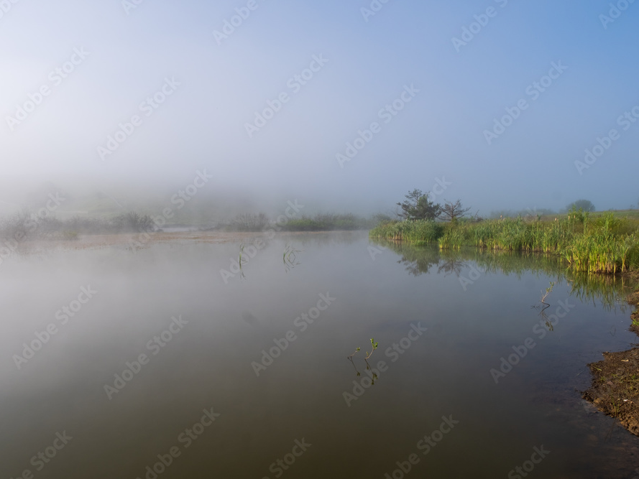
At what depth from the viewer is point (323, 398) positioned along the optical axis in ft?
11.6

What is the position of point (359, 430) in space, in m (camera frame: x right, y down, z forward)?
(0.30, 1.47, 3.01)

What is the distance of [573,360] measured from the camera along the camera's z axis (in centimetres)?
431

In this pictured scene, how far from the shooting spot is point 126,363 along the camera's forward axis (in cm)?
442

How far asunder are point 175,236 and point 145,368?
20.3m

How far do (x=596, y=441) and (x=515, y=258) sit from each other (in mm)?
11806

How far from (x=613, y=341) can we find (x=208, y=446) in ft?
16.0

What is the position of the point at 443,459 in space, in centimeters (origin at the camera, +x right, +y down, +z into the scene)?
(85, 151, 266)

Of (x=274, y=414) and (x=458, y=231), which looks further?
(x=458, y=231)

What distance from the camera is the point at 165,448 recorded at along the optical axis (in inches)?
112

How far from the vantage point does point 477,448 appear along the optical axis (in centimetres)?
277

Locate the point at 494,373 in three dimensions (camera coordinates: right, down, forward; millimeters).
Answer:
(1818, 1392, 4043)

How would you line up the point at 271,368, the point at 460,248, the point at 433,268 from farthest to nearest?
1. the point at 460,248
2. the point at 433,268
3. the point at 271,368

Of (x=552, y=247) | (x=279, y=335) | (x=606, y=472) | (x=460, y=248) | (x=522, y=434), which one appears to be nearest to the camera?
(x=606, y=472)

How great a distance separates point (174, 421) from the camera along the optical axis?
318cm

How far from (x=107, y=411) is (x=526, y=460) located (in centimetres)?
328

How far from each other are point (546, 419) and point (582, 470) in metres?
0.64

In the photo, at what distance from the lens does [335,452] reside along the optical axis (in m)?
2.75

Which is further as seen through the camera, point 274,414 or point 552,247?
point 552,247

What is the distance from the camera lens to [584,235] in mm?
11120

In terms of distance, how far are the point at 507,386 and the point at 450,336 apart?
1.49 meters

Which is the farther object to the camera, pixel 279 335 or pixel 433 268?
pixel 433 268

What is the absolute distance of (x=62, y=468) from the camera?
2.65 m
